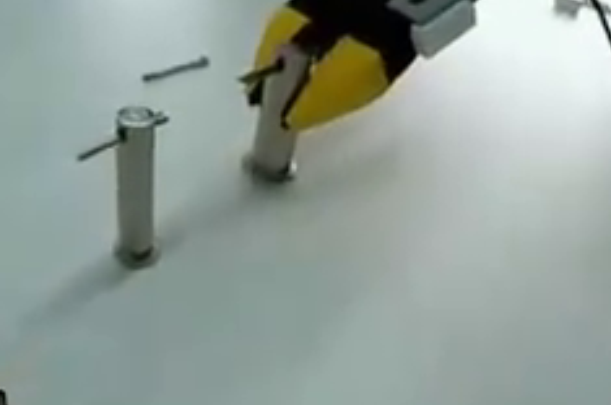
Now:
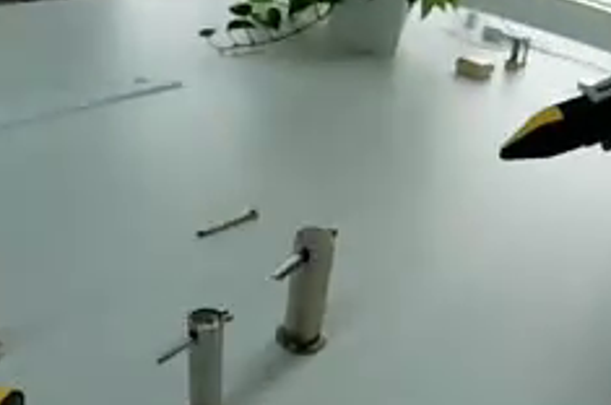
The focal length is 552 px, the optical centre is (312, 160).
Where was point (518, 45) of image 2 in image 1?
out of view
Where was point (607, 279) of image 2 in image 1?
[575, 150]
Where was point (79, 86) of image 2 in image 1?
out of view
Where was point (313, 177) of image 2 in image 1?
hidden
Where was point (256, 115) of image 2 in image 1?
out of view
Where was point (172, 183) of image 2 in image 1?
[122, 34]
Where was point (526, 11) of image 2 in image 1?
out of view
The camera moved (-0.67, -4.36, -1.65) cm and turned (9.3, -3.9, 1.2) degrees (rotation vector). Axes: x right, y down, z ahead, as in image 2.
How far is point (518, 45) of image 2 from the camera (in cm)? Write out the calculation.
Match in image 1: out of view, so can't triangulate
Depth ≈ 105.9 cm
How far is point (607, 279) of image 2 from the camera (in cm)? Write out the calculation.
Match in image 1: (575, 150)
Lens distortion: too large to triangulate
Depth ≈ 37.8 cm
